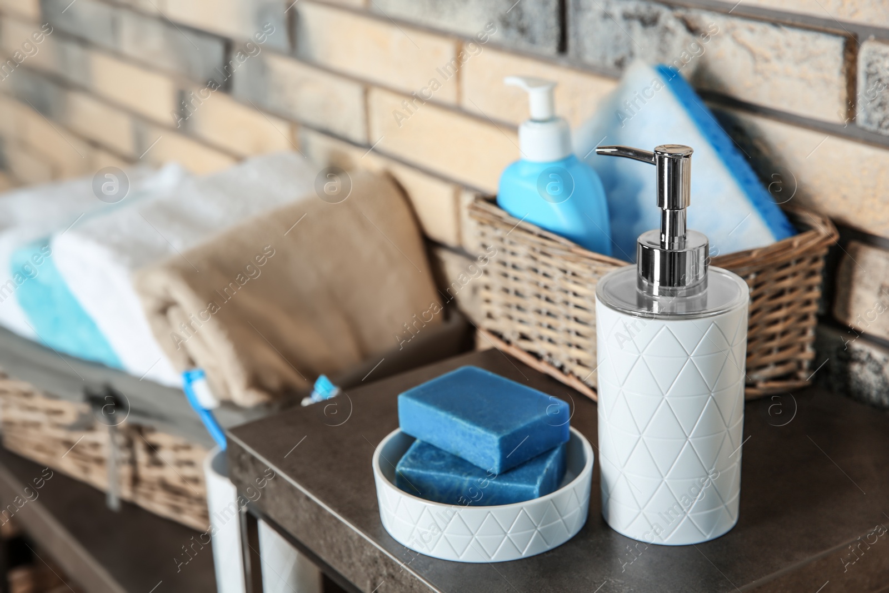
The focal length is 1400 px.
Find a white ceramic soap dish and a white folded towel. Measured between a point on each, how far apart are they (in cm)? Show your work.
White ceramic soap dish: pixel (484, 521), depth ~ 69.2 cm
White folded towel: pixel (165, 237), depth ~ 100.9 cm
Gap in the image plane ~ 26.9 cm
Depth gap = 100.9 - 69.2 = 31.7 cm
Total distance = sqrt(gap in the image plane**2 + depth gap**2) = sqrt(26.9**2 + 31.7**2) = 41.6 cm
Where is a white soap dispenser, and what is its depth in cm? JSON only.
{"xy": [670, 375], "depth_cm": 66.7}
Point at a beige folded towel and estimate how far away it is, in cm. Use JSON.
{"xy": [294, 293], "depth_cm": 99.2}
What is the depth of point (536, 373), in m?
0.876
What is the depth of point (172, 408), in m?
1.002
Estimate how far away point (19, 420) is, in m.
1.185
